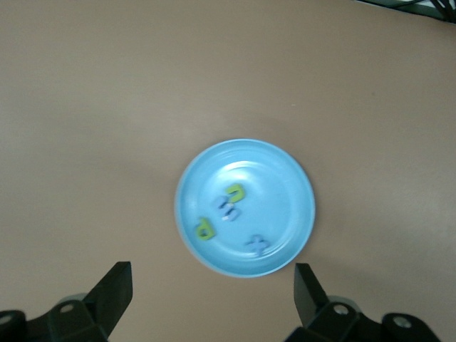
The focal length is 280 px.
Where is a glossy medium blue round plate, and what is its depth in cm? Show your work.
Location: (244, 206)
Edge pixels: (174, 208), (314, 208)
Apparent size = 314 - 174 = 140 px
Real size ≈ 20.1 cm
Depth = focal length * real size / apparent size = 280 * 20.1 / 140 = 40.2 cm
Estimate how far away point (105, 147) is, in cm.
46.4
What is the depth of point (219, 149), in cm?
40.6
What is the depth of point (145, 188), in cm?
45.1
